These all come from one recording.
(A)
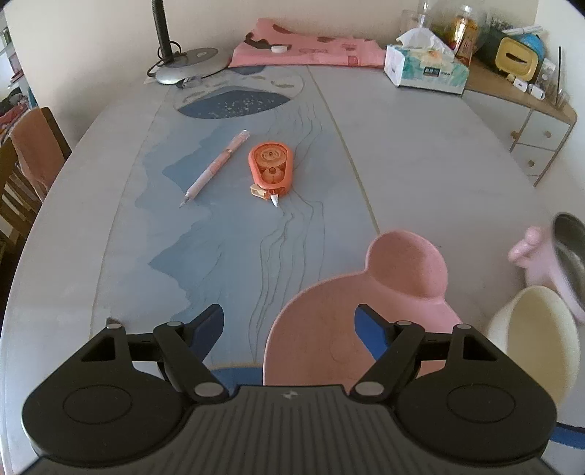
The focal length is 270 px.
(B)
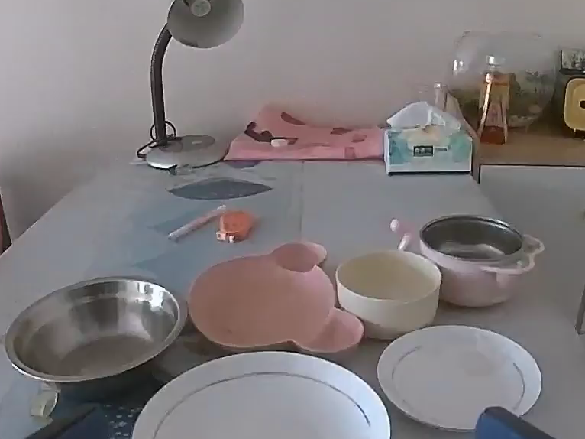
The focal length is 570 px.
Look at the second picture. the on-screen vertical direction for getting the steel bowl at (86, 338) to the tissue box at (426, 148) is up
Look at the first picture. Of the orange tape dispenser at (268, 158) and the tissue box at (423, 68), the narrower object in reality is the orange tape dispenser.
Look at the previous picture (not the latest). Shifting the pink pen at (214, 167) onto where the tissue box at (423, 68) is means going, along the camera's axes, 33.8 cm right, 24.0 cm up and 8.8 cm forward.
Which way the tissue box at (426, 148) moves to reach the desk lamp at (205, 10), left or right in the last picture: left.
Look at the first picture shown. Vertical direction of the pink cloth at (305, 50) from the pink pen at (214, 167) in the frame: up
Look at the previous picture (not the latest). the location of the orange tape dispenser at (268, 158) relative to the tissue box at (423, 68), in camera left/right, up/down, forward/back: 27.4 cm left, 23.4 cm down and 9.5 cm back
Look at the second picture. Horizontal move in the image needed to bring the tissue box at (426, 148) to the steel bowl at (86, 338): left.
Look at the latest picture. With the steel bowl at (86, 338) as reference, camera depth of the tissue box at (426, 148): farther.
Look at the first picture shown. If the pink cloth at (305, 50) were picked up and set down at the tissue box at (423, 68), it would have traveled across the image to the right.
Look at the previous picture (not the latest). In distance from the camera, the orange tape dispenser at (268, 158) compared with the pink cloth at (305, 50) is closer.
